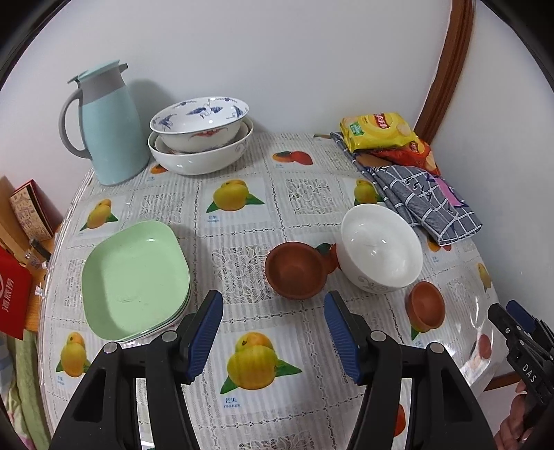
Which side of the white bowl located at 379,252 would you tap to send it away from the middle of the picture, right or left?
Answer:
Left
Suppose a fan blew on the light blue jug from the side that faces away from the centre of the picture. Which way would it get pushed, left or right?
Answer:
Right
